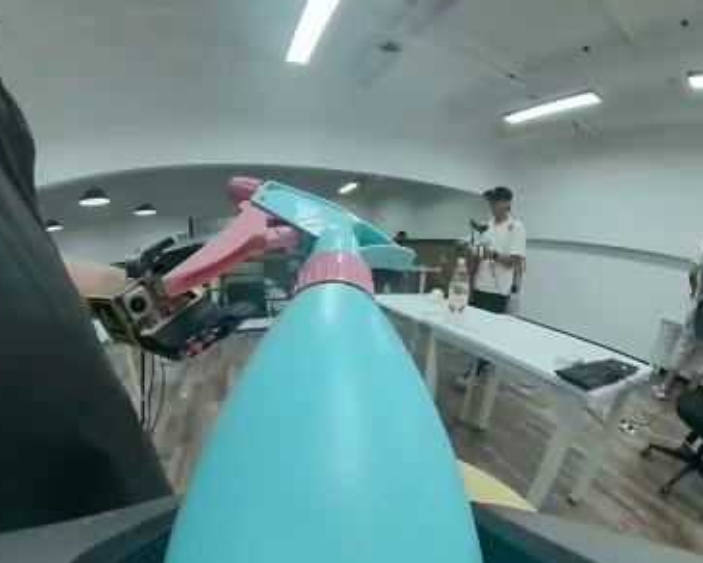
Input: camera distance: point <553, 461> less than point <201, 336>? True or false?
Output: False
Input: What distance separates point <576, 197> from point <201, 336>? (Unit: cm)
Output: 561 centimetres
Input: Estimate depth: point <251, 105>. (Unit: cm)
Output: 361 centimetres
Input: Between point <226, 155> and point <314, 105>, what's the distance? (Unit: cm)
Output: 137 centimetres
